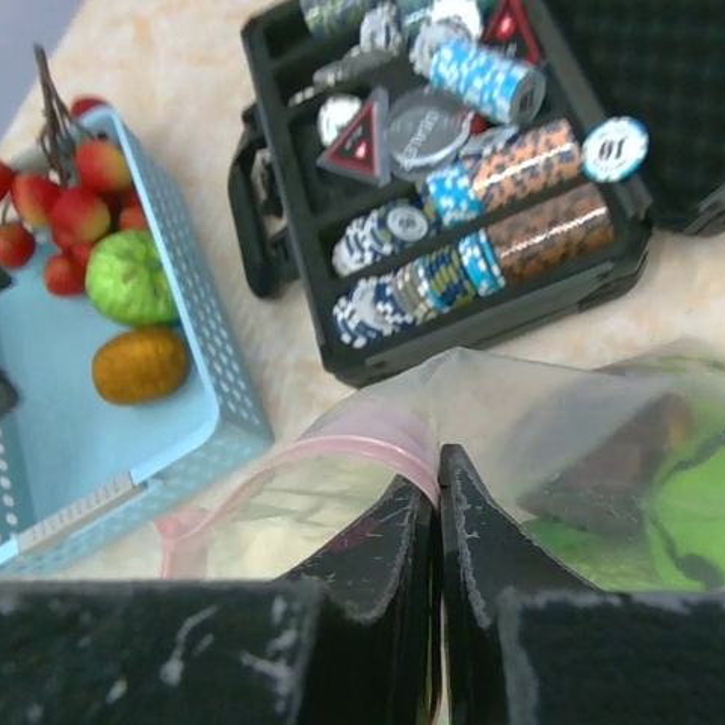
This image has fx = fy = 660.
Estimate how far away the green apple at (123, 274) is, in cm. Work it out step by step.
Actual size ≈ 6.6 cm
Opposite edges: (110, 234), (140, 325)
Size in pixels = √((140 − 110)² + (325 − 234)²) = 96 px
Distance = focal length × actual size ÷ size in pixels = 660 × 6.6 ÷ 96 = 45.4 cm
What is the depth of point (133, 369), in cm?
45.0
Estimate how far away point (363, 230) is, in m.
0.43
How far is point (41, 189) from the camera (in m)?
0.47
